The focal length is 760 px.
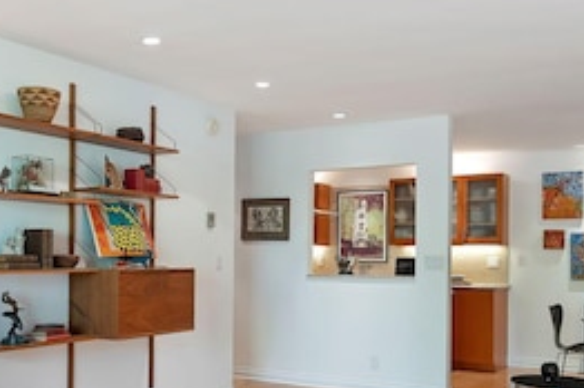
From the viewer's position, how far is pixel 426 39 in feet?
14.1

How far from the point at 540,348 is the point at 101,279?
597cm

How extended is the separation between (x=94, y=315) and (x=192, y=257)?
134cm

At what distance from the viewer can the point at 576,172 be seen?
8.72m

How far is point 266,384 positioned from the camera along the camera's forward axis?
7025 mm

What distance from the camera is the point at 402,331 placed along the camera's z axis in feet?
21.8

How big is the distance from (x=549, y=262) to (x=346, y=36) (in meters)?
5.49

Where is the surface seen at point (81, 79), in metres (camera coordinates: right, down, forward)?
(-1.33, -0.71, 4.73)

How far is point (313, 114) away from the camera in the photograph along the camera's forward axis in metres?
6.52

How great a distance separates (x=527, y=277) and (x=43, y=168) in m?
6.25

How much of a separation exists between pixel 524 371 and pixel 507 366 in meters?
0.20

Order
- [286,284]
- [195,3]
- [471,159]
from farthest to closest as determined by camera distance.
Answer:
[471,159] → [286,284] → [195,3]

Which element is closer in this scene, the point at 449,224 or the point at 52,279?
the point at 52,279

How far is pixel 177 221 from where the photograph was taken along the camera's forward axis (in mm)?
5528

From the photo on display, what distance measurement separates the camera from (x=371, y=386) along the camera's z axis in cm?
673

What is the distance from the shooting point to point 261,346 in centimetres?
733

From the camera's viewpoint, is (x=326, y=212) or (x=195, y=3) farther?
(x=326, y=212)

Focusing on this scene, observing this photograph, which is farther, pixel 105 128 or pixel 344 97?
pixel 344 97

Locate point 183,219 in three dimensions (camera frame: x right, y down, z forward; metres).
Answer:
(-0.82, 0.20, 5.60)

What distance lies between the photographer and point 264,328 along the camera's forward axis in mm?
7325

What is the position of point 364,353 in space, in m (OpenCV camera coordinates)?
(0.64, 1.45, 6.81)

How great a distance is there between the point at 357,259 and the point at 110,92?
4027 mm

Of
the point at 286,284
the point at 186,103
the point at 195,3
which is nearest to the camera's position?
the point at 195,3
